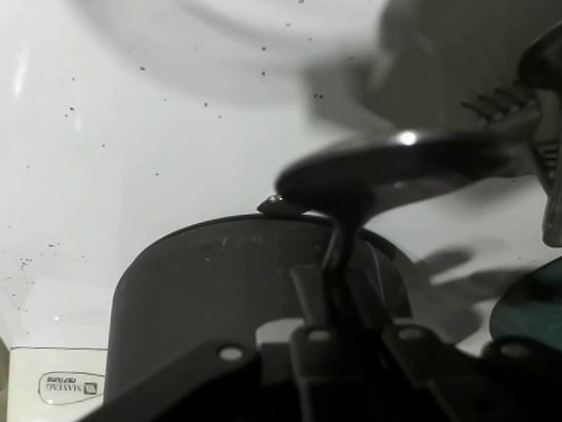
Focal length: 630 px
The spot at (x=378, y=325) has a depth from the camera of 14 cm.
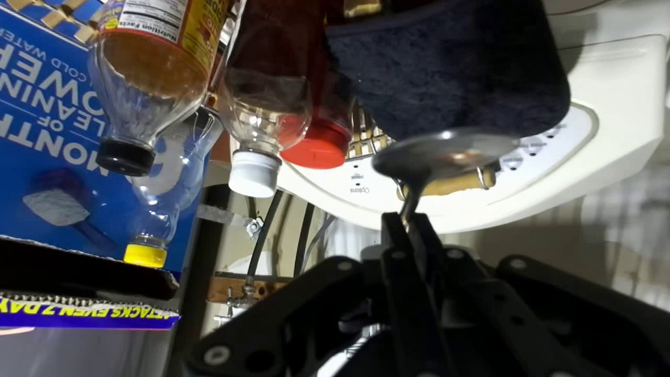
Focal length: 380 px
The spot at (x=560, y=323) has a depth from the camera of 11 cm.
